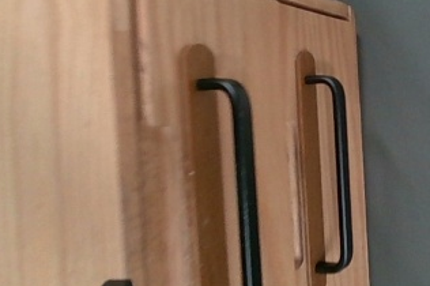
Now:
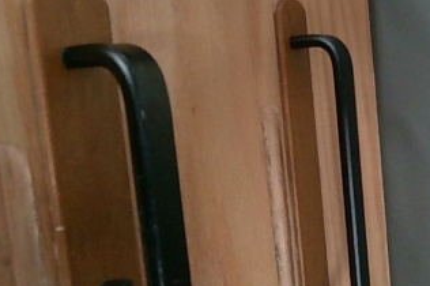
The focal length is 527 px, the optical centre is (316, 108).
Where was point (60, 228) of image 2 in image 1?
[192, 173]
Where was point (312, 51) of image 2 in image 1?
[318, 86]
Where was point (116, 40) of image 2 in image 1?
[217, 76]
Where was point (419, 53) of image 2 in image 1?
[393, 90]
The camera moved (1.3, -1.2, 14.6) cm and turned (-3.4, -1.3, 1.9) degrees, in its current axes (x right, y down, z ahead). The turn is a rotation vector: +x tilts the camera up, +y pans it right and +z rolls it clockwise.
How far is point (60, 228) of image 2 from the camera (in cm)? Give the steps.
Match in image 1: (192, 173)
Lens distortion: small
Corrected for the turn = (192, 173) rotated by (3.4, 1.3, -1.9) degrees = (207, 145)
Parallax in x = 207 - 60 = 147 px
Pixels from centre = 207 - 316 = -109 px
Depth = (focal length * move right - pixels from centre * move ahead) / parallax = (527 * 1.3 - (-109) * 14.6) / 147 = (685.1 - (-1591.4)) / 147 = 2276.5 / 147 = 15.5 cm
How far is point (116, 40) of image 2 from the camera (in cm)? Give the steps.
Match in image 1: (217, 76)
Lens distortion: small
Corrected for the turn = (217, 76) rotated by (3.4, 1.3, -1.9) degrees = (227, 48)
Parallax in x = 227 - 116 = 111 px
Pixels from centre = 227 - 316 = -89 px
Depth = (focal length * move right - pixels from centre * move ahead) / parallax = (527 * 1.3 - (-89) * 14.6) / 111 = (685.1 - (-1299.4)) / 111 = 1984.5 / 111 = 17.9 cm
